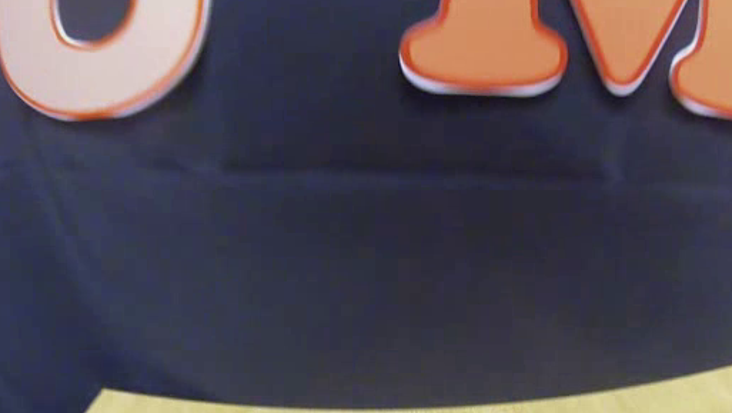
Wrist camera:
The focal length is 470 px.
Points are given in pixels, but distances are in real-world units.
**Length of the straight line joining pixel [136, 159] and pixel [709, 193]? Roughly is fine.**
50 cm

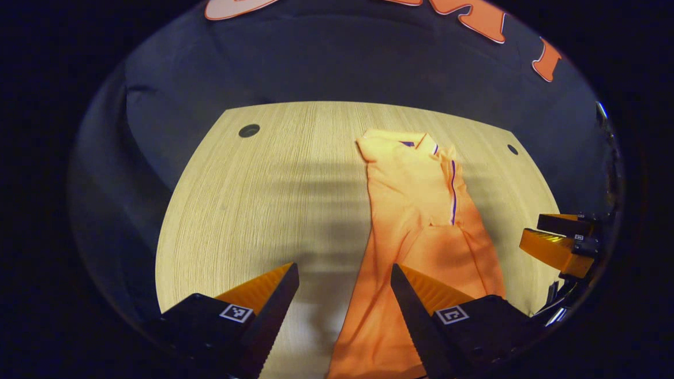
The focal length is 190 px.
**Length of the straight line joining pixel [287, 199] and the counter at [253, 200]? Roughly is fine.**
7 cm

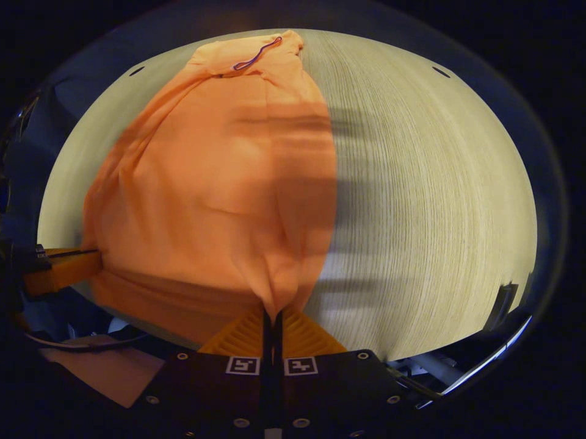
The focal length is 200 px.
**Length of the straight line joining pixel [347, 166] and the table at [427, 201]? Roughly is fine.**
9 cm

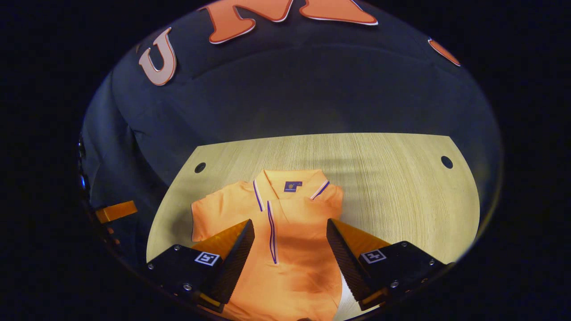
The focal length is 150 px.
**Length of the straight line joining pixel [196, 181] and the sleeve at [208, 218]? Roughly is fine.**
18 cm

